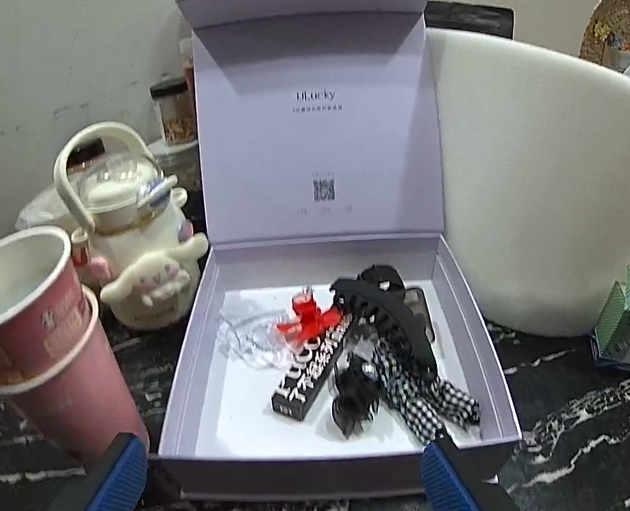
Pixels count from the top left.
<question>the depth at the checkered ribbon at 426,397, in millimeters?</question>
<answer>292 millimeters.</answer>
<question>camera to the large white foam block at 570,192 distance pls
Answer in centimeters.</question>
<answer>28.4 centimeters.</answer>
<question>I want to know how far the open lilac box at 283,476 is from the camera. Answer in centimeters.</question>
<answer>22.5 centimeters.</answer>
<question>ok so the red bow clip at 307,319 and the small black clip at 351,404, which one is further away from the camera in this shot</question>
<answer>The red bow clip.</answer>
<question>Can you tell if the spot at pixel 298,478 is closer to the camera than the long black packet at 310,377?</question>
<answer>Yes.</answer>
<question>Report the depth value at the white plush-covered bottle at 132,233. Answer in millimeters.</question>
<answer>318 millimeters.</answer>
